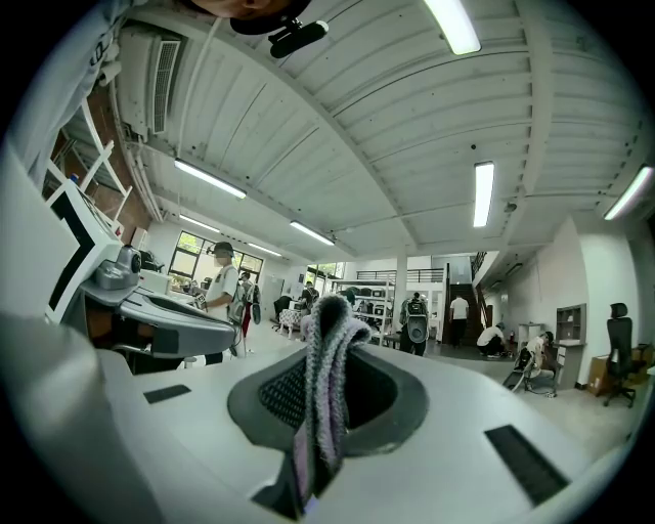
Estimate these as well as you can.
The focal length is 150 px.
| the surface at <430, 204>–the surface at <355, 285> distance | 2.91 m |
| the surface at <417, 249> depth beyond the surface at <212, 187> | 1.11 m |
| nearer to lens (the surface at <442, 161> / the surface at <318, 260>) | the surface at <442, 161> |
